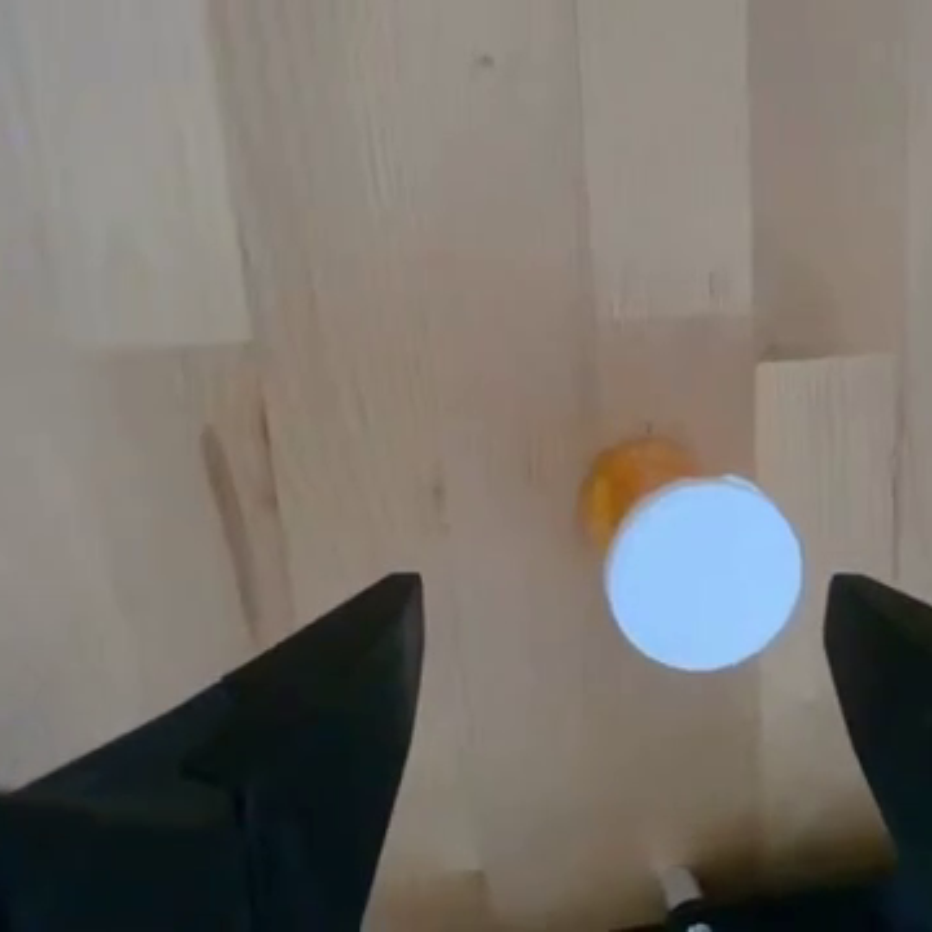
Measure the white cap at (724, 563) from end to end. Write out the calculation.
Actual size ≈ 4.3 cm
Edge pixels: (615, 618), (791, 530)
Size in the image = √((791 − 615)² + (618 − 530)²) = 197 px
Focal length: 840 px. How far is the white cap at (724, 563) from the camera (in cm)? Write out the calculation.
Distance from the camera = focal length × actual size / size in the image = 840 × 4.3 / 197 = 18.3 cm
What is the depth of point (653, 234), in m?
0.234
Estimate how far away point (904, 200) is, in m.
0.239
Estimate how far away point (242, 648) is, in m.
0.247
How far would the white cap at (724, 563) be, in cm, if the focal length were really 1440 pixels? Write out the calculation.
Distance from the camera = focal length × actual size / size in the image = 1440 × 4.3 / 197 = 31.4 cm
